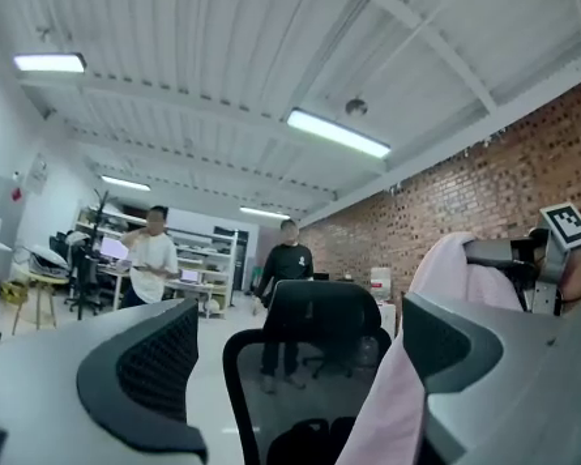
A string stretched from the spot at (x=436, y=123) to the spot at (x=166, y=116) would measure 365 centimetres.
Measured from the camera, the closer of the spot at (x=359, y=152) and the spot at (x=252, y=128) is the spot at (x=252, y=128).
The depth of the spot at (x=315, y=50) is 126 centimetres.
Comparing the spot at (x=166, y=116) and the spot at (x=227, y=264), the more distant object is the spot at (x=227, y=264).
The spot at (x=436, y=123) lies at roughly 181 centimetres from the camera.
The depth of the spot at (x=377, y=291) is 237 centimetres.
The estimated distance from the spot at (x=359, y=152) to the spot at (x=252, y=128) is 160 centimetres.
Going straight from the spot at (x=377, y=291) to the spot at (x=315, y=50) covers 277 centimetres.
